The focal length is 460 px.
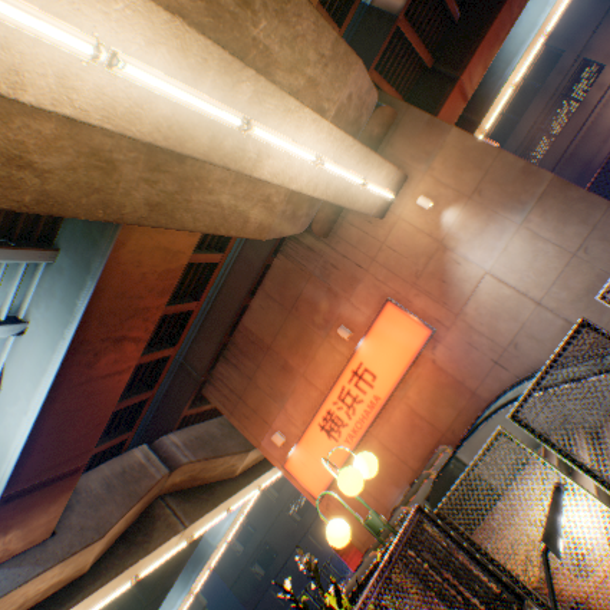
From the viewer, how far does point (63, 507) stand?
12.6 metres

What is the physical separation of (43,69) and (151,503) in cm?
1590

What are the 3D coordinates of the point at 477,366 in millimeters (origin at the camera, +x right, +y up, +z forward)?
(4783, -1651, 12802)

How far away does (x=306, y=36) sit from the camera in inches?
296

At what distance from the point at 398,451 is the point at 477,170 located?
8487 mm

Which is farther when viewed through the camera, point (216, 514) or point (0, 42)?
point (216, 514)

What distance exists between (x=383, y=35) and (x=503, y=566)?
1400cm

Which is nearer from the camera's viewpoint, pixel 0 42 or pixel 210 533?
pixel 0 42

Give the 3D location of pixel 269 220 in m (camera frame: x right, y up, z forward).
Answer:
(-0.79, 1.93, 10.15)

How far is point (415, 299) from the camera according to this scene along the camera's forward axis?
1348 cm

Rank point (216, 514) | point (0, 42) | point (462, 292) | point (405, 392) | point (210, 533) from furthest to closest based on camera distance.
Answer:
point (210, 533) > point (216, 514) > point (405, 392) > point (462, 292) > point (0, 42)

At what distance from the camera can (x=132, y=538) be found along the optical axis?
15.5 metres

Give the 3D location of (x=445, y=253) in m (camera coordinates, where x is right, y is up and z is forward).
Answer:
(4.05, 1.52, 12.98)

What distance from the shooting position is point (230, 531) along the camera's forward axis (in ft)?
97.8

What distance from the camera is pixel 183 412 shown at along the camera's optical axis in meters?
18.2

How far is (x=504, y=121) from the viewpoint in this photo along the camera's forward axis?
35.2 meters

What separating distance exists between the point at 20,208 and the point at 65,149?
2.99ft

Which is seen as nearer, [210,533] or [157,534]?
[157,534]

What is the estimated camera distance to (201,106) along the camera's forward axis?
5845 mm

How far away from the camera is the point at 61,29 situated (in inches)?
164

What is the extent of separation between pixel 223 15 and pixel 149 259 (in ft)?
16.0

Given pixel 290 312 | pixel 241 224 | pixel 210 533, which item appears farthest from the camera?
pixel 210 533

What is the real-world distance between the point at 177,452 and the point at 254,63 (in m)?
14.5
